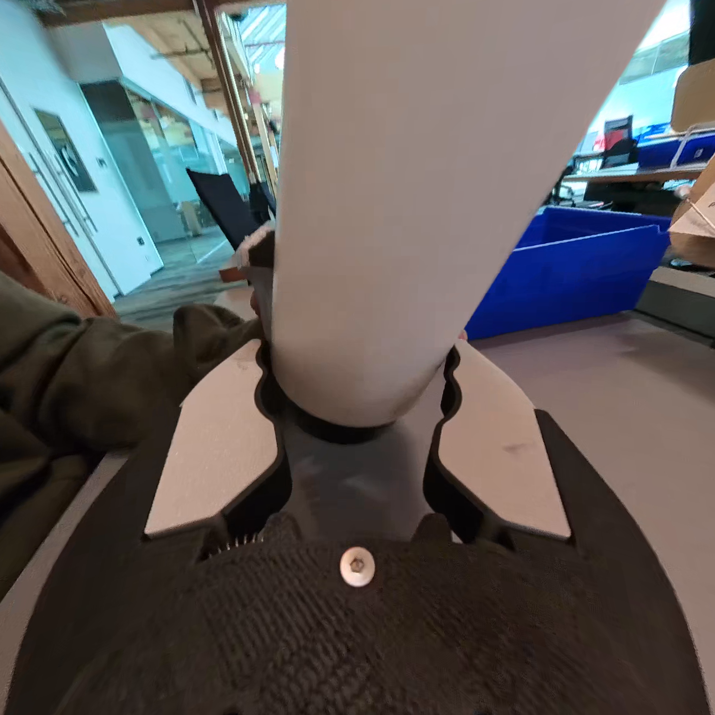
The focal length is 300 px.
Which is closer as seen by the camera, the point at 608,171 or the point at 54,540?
the point at 54,540

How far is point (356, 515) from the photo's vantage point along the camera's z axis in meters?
0.194

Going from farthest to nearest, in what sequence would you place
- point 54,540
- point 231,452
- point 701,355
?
1. point 701,355
2. point 54,540
3. point 231,452

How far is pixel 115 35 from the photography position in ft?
12.361

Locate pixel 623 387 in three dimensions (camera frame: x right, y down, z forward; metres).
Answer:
(0.231, 0.026, 0.260)

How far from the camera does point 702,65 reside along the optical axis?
119.9cm

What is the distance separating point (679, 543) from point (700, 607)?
1.18 inches

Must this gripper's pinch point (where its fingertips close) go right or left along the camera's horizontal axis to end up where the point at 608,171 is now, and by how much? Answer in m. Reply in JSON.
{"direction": "right", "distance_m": 1.434}

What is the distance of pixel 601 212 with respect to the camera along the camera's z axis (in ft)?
1.297

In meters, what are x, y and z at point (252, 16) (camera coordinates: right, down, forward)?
(-1.525, -4.943, 4.349)

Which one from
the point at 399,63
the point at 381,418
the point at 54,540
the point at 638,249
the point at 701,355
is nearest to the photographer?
the point at 399,63

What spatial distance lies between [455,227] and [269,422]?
0.069 metres

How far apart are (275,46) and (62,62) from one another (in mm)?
3001

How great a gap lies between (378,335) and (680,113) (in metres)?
2.160

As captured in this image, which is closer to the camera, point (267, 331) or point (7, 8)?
point (267, 331)

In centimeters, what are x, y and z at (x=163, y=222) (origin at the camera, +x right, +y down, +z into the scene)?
(-311.8, -217.1, 482.5)

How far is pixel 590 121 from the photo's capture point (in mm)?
61

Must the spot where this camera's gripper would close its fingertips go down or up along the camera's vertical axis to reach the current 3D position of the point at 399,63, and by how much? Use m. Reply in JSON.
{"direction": "up", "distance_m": 0.043}

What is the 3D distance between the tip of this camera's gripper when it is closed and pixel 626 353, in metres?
0.311

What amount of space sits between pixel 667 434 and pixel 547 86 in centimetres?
26.7

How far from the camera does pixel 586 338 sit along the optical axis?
13.11 inches

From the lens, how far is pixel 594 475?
0.070 metres

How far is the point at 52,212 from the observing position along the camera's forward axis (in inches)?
26.32

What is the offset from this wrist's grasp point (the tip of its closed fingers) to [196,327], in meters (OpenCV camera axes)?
(-0.144, -0.019, 0.123)

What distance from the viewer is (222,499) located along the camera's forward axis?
64 mm

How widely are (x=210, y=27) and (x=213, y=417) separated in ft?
18.599

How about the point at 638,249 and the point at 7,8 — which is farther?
the point at 7,8
